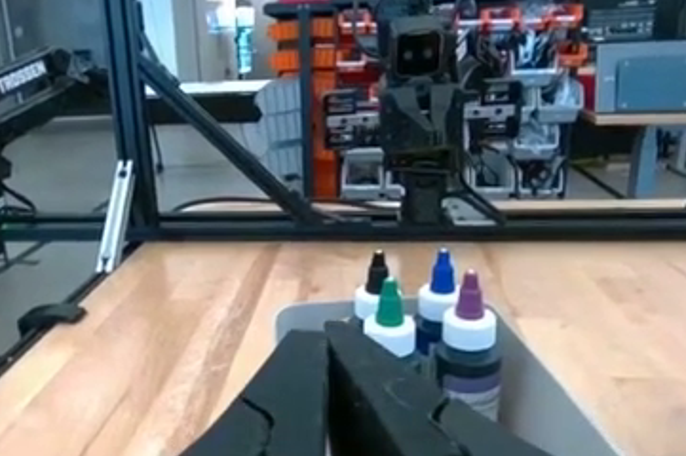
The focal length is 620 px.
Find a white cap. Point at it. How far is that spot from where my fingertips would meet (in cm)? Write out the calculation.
Where the fingertips would meet: pixel (323, 342), depth: about 10.9 cm
White cap: pixel (470, 333), depth: about 32.5 cm
Ahead = object depth - fingertip depth = 32.5 - 10.9 = 21.6 cm
Right of the fingertips: about 9.9 cm
Down from the fingertips: about 3.2 cm
Total distance = sqrt(ahead^2 + right^2 + down^2) = sqrt(21.6^2 + 9.9^2 + 3.2^2) = 24.0 cm
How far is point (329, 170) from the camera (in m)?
2.716
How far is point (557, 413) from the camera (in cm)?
29.3
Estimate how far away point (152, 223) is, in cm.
80.6
